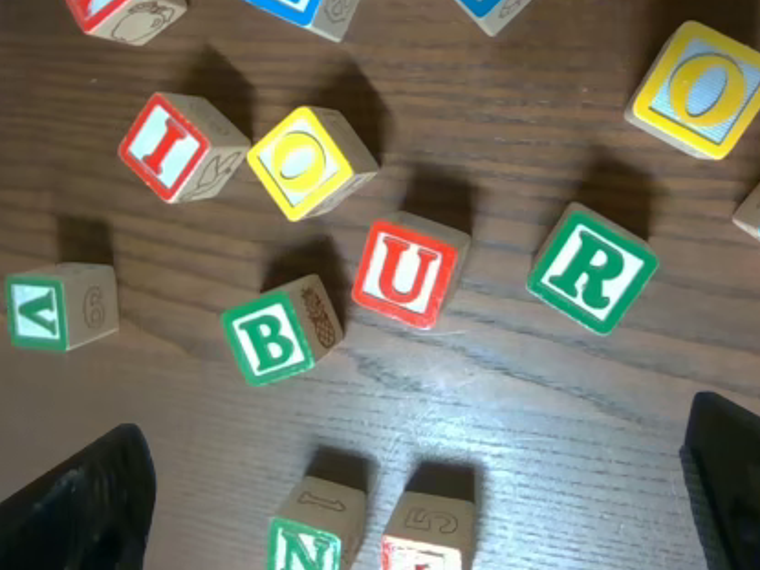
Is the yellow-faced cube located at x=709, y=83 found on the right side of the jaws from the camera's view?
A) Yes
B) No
A
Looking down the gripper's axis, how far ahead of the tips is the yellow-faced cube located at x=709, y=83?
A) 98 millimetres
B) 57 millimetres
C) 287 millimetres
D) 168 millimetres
A
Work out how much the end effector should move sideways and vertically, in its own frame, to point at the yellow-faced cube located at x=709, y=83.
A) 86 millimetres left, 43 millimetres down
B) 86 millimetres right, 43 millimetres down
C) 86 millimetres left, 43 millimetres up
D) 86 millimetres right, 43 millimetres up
D
